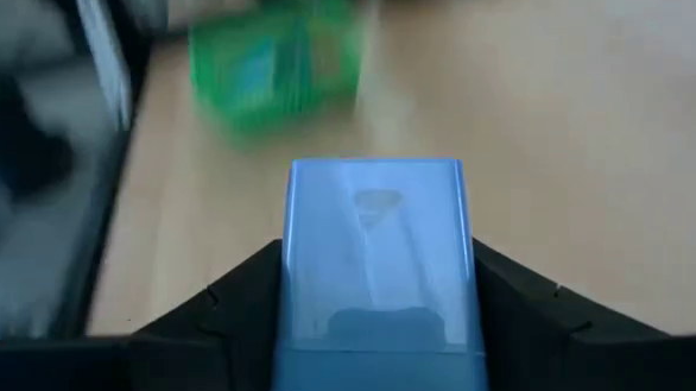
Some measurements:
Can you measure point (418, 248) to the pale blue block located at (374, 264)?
1.0 cm.

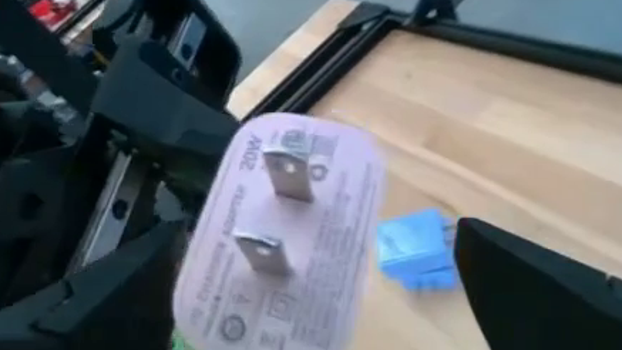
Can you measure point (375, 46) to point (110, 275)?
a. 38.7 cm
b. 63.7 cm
b. 63.7 cm

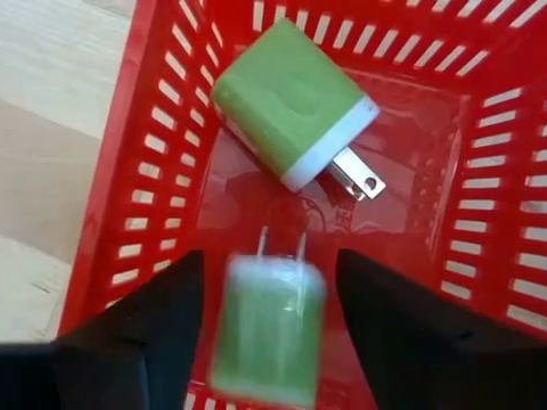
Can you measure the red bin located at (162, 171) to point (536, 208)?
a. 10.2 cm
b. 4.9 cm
a. 10.2 cm

